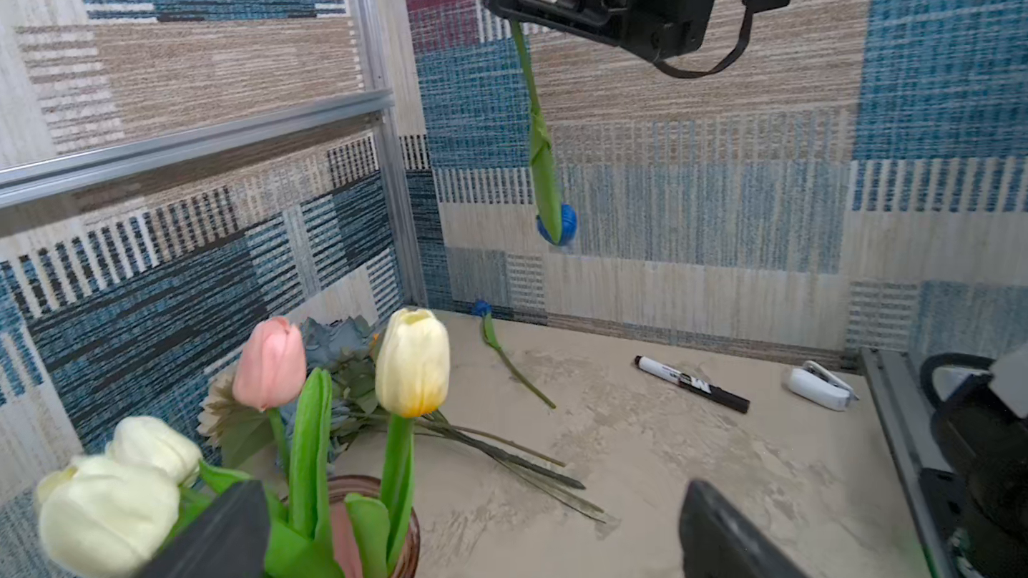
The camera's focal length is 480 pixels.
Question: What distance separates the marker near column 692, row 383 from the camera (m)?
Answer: 0.613 m, roughly.

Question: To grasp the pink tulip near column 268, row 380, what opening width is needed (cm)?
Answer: Maybe 3.2 cm.

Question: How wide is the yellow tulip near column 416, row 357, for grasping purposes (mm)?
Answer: Around 31 mm, I'd say.

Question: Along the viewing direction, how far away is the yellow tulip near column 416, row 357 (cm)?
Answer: 20.6 cm.

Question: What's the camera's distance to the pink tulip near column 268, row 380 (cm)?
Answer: That's 23.7 cm.

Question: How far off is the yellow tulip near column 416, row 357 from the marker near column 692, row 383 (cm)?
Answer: 52.5 cm or so.

